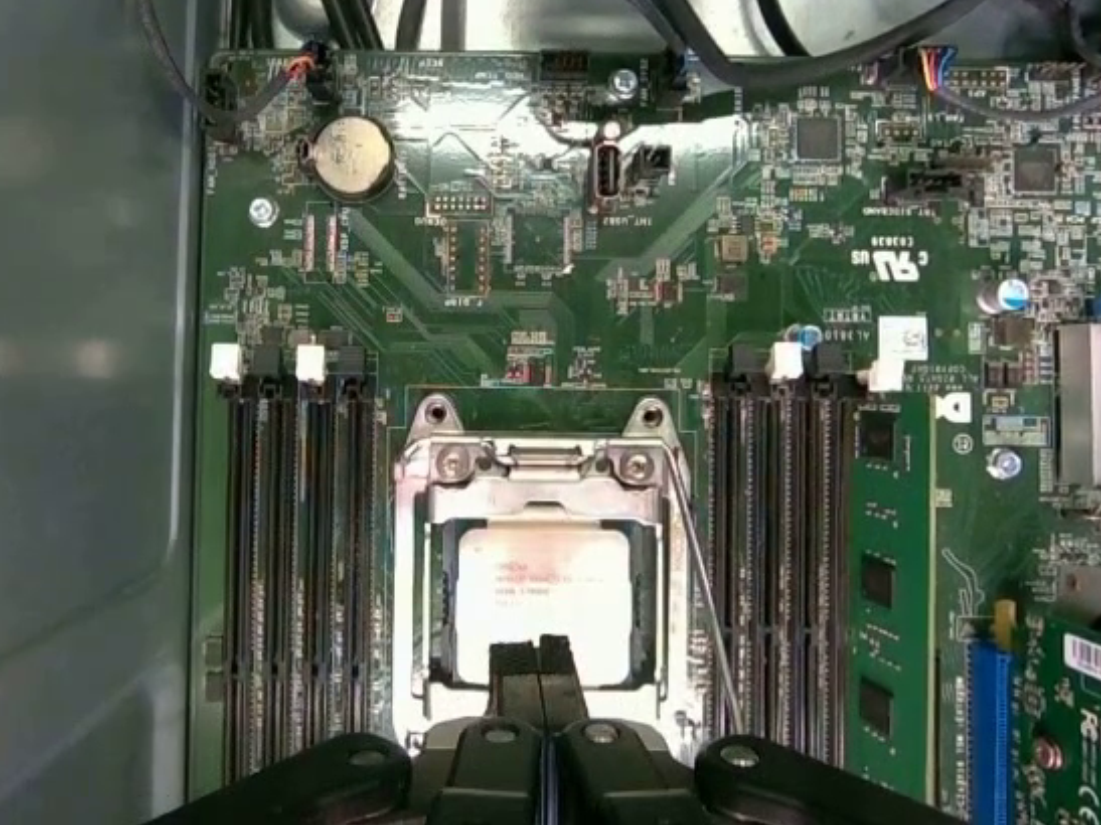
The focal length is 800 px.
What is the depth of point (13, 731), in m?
0.134
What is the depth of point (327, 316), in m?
0.209
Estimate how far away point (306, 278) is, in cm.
20.9
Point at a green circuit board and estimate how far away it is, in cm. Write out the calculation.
Location: (850, 220)
Endpoints: (198, 418), (1055, 441)
Apparent size = √((1055 − 198)² + (441 − 418)²) = 857 px
Real size ≈ 22.4 cm
Depth = focal length × real size / apparent size = 800 × 22.4 / 857 = 20.9 cm
